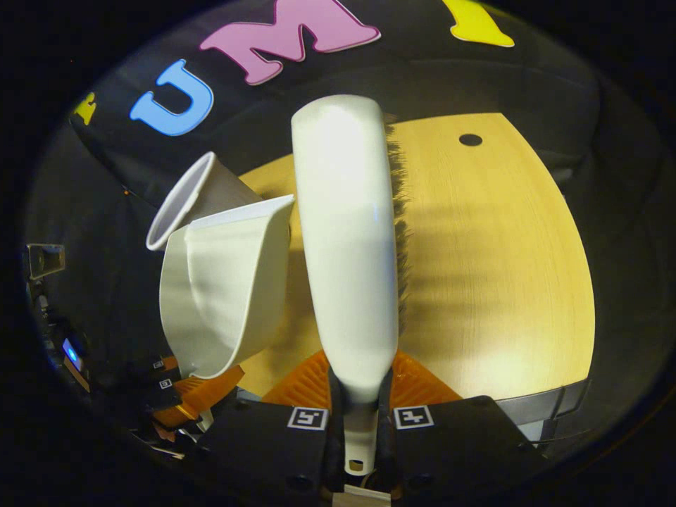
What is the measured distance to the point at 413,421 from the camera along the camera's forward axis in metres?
0.051

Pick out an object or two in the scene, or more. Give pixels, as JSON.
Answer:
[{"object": "broom", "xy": [345, 232]}, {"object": "desktop", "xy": [500, 267]}]

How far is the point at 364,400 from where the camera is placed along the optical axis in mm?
90

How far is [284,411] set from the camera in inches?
2.33

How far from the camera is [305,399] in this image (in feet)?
0.244
